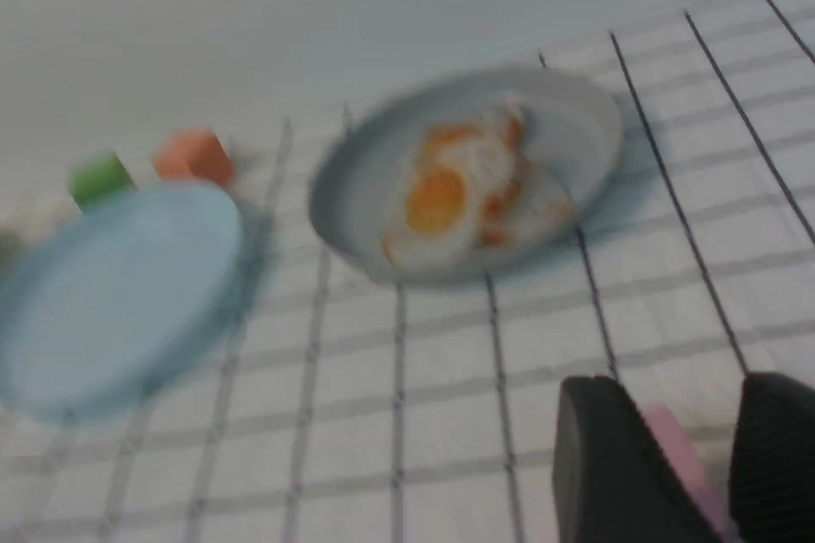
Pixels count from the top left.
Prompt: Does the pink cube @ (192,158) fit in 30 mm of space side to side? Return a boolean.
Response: false

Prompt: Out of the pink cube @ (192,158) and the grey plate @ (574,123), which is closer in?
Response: the grey plate

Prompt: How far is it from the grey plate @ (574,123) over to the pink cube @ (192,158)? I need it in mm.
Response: 258 mm

